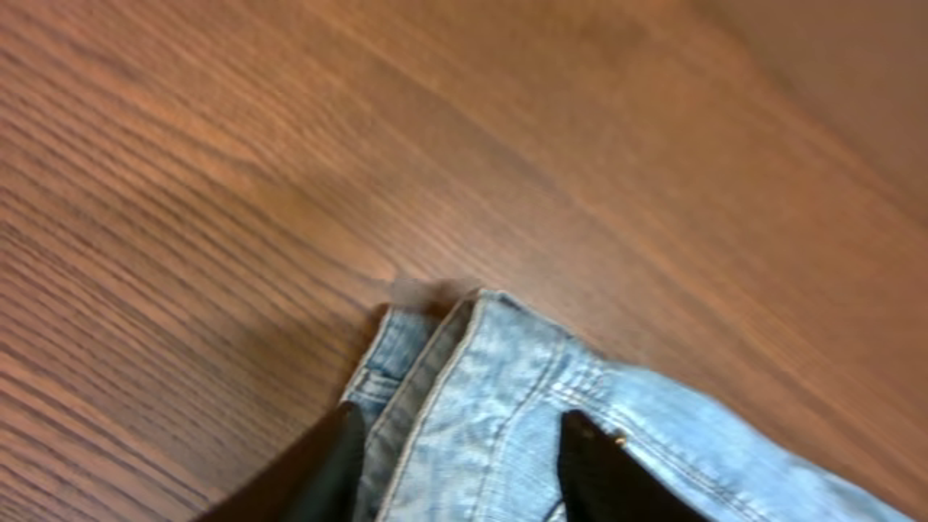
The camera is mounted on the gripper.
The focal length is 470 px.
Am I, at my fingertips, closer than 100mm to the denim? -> no
